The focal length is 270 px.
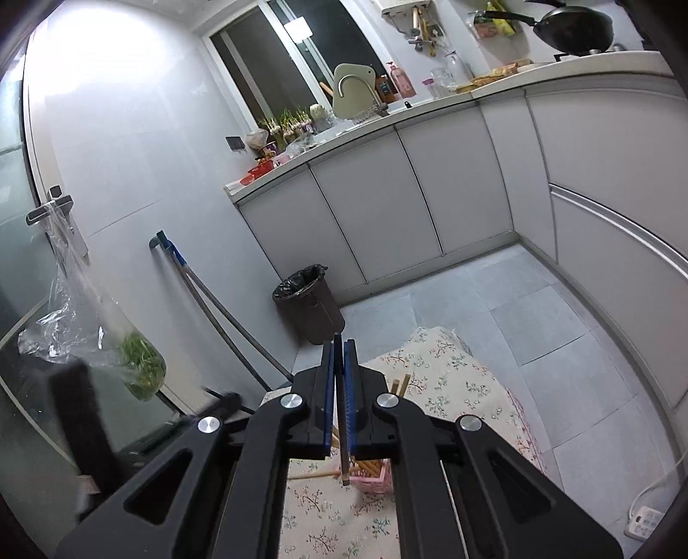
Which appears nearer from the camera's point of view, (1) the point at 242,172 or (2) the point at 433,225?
(2) the point at 433,225

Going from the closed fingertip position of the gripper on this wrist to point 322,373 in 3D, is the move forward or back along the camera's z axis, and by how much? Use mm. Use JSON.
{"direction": "back", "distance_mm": 35}

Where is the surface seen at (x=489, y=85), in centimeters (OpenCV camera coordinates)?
(53.5, -70.6, 62.8)

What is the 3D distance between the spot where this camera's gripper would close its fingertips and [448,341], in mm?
500

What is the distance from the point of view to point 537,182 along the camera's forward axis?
70.3 cm

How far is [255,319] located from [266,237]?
0.425 metres

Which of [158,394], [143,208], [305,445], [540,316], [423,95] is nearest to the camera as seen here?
[305,445]

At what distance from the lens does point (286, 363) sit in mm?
1136

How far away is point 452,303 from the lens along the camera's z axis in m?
1.049

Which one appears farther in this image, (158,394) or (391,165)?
(391,165)

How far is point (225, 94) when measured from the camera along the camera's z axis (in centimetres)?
139.0

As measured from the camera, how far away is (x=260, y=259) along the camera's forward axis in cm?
123.8

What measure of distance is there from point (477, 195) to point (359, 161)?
559 millimetres

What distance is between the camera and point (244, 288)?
3.444ft

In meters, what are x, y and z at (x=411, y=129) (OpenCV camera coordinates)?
(0.301, -0.643, 0.941)

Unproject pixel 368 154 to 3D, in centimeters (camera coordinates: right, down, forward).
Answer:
(12.1, -54.5, 101.5)

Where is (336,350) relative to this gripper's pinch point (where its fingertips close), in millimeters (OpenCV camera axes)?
(-2, -7, -16)

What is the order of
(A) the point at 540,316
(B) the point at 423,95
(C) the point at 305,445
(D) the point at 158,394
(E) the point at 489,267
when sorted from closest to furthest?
(C) the point at 305,445 → (D) the point at 158,394 → (A) the point at 540,316 → (E) the point at 489,267 → (B) the point at 423,95

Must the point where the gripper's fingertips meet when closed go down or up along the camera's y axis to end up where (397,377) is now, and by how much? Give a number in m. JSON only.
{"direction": "down", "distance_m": 0.162}

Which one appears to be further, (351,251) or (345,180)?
(351,251)

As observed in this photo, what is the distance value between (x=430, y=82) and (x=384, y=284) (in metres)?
1.247

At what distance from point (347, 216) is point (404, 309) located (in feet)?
1.605

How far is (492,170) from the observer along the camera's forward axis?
0.972 meters

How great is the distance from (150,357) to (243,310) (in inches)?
26.30

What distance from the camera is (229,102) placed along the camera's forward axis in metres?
1.428

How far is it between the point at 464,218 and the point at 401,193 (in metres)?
0.322

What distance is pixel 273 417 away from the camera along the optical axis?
6.8cm
